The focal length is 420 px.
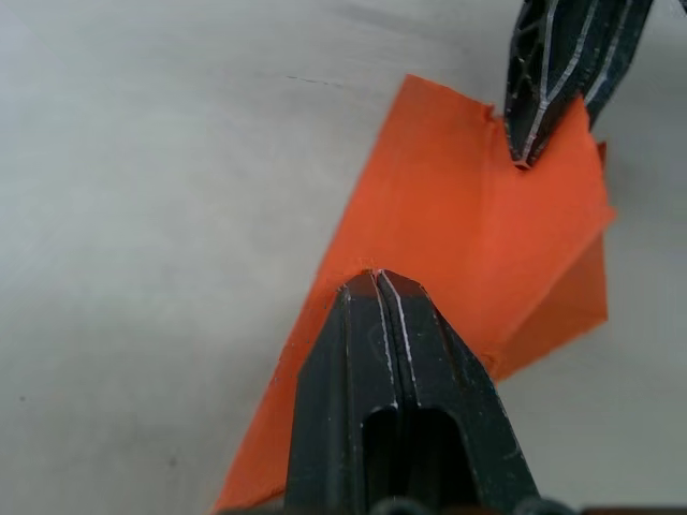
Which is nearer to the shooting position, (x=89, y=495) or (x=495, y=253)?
(x=89, y=495)

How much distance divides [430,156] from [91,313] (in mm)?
100

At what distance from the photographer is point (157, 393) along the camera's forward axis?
85 millimetres

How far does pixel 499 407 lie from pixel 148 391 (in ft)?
0.218

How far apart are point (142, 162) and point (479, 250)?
0.312 feet

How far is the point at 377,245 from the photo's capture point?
10.7 centimetres

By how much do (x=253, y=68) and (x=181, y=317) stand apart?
91mm

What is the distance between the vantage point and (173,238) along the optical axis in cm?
10.4

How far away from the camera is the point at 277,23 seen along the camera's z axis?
6.13 inches

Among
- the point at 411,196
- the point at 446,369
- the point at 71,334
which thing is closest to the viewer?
the point at 446,369

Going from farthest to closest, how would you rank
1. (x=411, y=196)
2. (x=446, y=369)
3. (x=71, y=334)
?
1. (x=411, y=196)
2. (x=71, y=334)
3. (x=446, y=369)

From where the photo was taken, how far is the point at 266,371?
90 millimetres

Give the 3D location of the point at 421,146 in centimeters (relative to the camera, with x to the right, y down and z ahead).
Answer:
(2.4, -3.5, 13.3)

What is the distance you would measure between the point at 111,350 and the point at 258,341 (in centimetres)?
3.0

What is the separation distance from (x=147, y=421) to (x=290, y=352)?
0.031 m

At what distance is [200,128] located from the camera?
0.125 meters

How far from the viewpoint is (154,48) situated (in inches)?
5.53

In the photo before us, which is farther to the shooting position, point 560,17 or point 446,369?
point 560,17

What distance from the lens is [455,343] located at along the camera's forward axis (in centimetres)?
6.9

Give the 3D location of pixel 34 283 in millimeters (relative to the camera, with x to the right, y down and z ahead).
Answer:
(-69, 6, 93)

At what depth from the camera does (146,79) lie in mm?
133

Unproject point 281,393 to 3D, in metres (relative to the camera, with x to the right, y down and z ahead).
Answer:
(-0.013, 0.028, 0.087)

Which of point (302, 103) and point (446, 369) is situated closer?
point (446, 369)
